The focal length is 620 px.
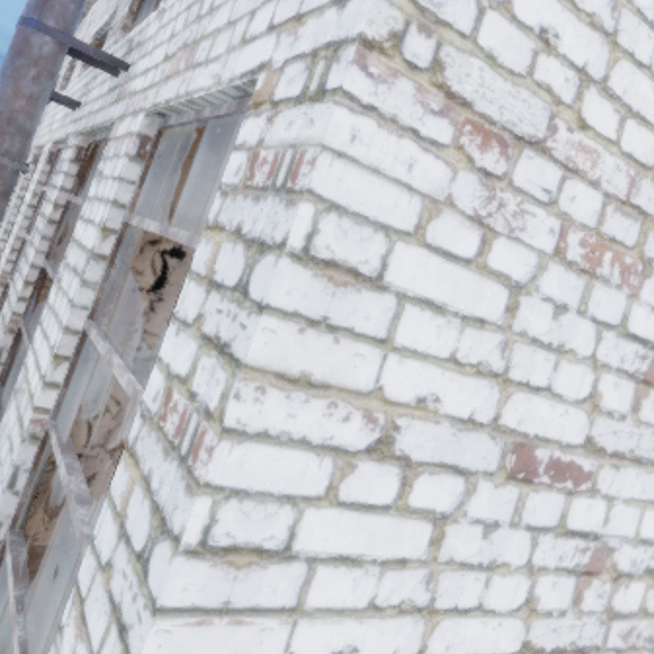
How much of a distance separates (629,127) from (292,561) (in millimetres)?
2987

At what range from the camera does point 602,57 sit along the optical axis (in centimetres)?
324

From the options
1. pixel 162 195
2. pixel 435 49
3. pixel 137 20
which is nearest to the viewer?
pixel 435 49

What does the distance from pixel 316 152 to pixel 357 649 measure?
242cm

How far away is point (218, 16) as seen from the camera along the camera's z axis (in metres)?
4.67

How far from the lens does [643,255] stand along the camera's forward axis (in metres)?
3.75

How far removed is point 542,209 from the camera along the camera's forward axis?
326 cm

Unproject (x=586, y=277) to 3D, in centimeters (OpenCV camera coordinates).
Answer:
(153, -30, 354)

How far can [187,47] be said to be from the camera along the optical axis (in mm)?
5262

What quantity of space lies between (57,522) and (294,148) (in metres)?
5.85

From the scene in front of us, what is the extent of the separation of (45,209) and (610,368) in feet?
31.5

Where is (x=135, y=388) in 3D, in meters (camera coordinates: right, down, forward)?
(-1.24, 0.37, 4.27)

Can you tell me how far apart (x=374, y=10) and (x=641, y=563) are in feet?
13.3

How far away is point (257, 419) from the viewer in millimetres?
2728

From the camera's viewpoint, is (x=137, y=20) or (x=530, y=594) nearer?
(x=530, y=594)

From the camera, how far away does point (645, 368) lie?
3989 mm

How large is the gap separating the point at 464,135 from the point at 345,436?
1545mm

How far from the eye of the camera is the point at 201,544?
274cm

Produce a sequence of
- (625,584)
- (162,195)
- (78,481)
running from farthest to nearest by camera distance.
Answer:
(162,195) → (78,481) → (625,584)

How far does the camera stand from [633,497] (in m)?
4.20

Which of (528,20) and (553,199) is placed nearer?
(528,20)

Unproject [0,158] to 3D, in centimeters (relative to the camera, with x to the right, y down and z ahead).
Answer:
(-376, -199, 733)

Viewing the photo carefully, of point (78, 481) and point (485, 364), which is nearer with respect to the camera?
point (485, 364)
